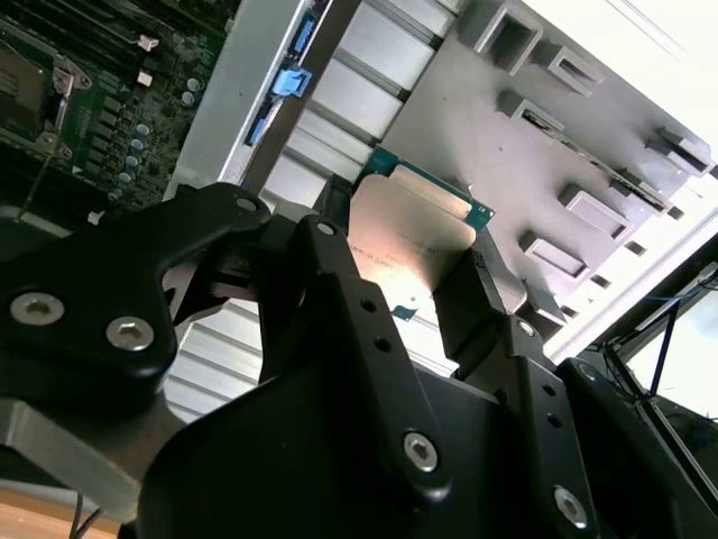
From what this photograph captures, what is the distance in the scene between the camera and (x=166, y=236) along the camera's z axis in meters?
0.09

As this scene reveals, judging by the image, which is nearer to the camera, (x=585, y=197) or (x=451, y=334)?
(x=451, y=334)

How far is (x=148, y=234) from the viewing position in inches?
3.39

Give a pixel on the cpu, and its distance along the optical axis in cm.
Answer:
(408, 230), 14.5 cm

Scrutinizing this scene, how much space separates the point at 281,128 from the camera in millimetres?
309

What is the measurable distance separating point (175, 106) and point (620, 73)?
304mm

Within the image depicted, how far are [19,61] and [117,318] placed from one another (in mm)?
317

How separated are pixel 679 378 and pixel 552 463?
5.717ft

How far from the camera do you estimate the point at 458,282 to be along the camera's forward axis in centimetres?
14.5

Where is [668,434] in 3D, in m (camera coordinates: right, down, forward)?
(0.802, 0.432, 1.135)

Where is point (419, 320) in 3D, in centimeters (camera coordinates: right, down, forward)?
(5.8, 5.0, 41.9)

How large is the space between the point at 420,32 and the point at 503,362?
25.8 cm

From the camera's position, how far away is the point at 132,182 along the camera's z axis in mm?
328

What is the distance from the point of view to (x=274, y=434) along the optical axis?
6.4 cm

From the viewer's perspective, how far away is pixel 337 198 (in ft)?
0.45

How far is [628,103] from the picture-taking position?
1.012 ft

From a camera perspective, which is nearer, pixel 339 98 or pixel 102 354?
pixel 102 354

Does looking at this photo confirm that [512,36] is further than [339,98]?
No
